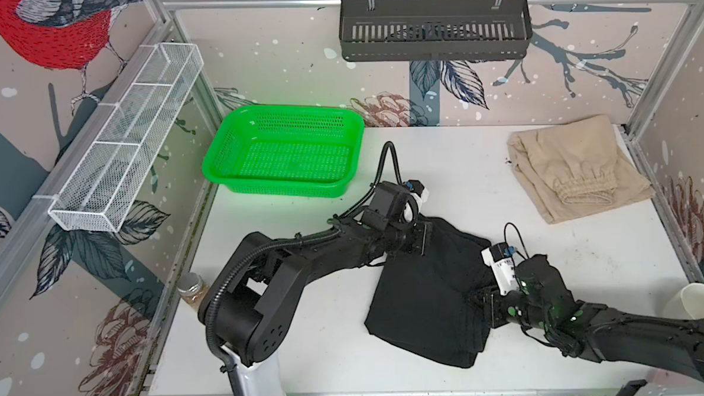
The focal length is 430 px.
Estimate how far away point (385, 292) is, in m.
0.904
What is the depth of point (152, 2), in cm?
92.7
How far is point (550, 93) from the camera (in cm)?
118.8
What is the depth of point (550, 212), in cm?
102.9
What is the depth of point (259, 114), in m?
1.169
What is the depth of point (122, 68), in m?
0.854
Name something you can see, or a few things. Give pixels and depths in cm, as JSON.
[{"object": "beige drawstring shorts", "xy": [570, 168], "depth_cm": 107.7}, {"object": "black shorts", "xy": [432, 305], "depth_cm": 87.9}, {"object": "white wire mesh shelf", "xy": [97, 197], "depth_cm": 70.4}, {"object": "black hanging slotted basket", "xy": [395, 28], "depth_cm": 107.4}, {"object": "green plastic perforated basket", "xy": [277, 151], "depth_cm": 119.0}]
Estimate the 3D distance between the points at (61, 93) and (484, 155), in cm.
91.2
